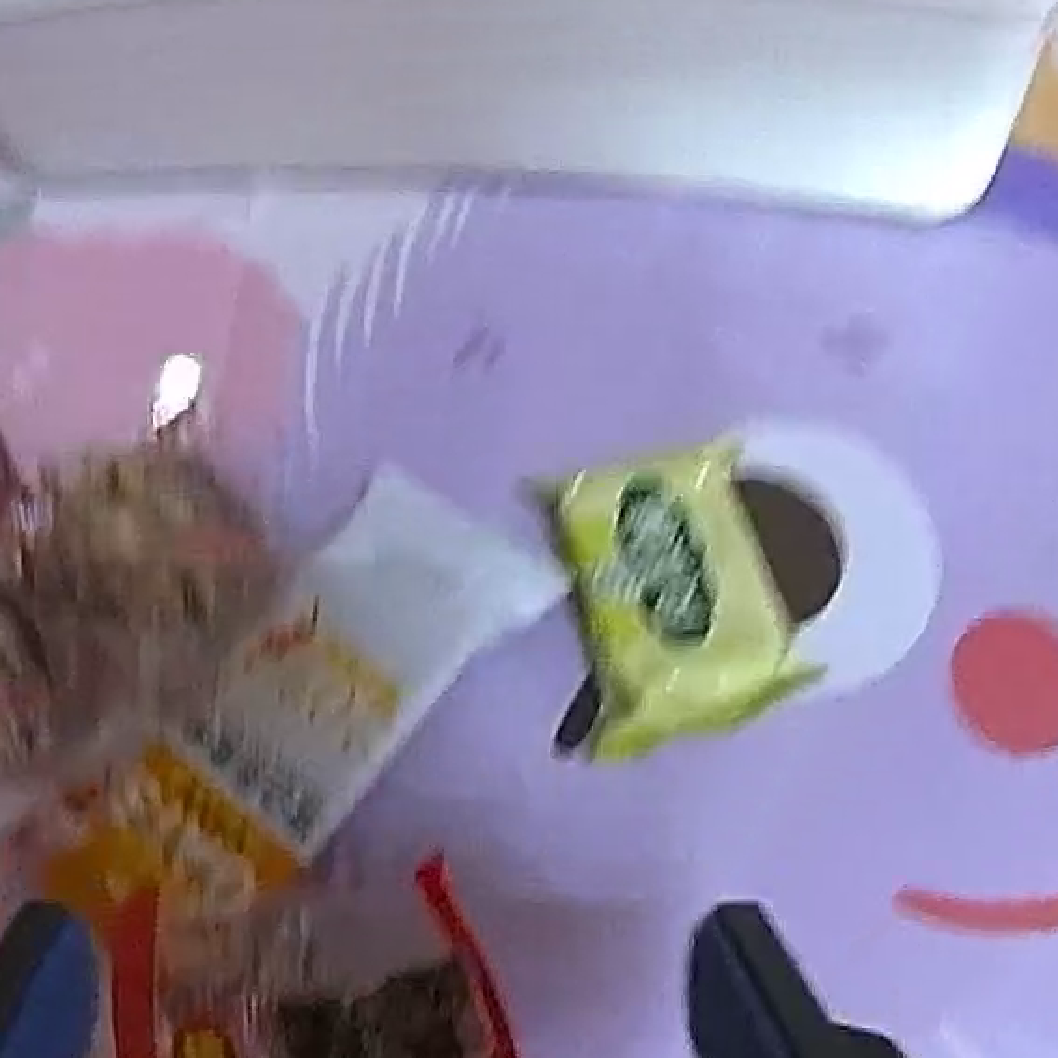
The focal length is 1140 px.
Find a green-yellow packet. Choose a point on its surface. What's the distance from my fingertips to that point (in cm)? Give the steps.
Where the fingertips would meet: at (398, 937), depth ≈ 12.9 cm
Green-yellow packet: at (689, 639), depth ≈ 22.5 cm
Ahead = object depth - fingertip depth = 22.5 - 12.9 = 9.6 cm
Right of the fingertips ≈ 5.9 cm
Down from the fingertips ≈ -3.3 cm
Total distance = √(ahead² + right² + down²) = √(9.6² + 5.9² + (-3.3)²) = 11.7 cm
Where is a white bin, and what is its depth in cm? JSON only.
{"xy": [586, 56], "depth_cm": 24.4}
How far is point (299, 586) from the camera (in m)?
0.246
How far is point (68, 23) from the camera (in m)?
0.259
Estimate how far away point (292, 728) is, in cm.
23.4
